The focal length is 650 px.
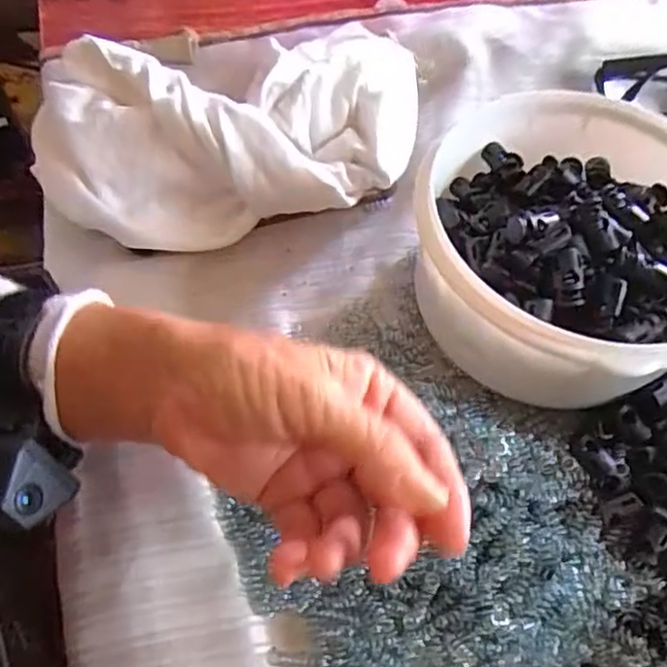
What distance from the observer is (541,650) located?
27.7cm

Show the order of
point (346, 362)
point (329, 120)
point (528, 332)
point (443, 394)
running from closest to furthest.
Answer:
point (346, 362), point (528, 332), point (443, 394), point (329, 120)

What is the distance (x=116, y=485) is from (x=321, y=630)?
12.2cm

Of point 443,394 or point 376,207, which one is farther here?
point 376,207

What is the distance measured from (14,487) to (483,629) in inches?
8.06

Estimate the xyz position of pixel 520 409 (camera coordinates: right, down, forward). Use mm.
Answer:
(98, 41, 336)

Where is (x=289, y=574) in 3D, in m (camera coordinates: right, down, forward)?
(-0.016, 0.087, 0.225)

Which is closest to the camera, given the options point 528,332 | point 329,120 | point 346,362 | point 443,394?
point 346,362

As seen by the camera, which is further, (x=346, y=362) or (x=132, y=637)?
(x=132, y=637)

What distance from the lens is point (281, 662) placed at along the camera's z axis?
0.926 feet

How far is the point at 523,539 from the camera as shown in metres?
0.284

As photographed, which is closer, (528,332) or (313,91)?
(528,332)

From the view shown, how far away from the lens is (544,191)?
1.137ft

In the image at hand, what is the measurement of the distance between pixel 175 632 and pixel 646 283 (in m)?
0.270

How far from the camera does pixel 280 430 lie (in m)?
0.226

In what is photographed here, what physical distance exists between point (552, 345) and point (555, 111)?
15.1 cm

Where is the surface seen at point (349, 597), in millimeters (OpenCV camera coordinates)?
(7, 123, 290)

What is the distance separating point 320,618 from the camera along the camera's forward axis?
0.947 feet

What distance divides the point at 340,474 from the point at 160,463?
108 mm

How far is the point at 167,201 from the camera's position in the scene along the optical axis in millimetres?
367

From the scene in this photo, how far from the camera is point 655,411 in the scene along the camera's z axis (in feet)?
1.025

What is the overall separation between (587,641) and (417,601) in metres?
0.078

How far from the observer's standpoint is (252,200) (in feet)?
1.224
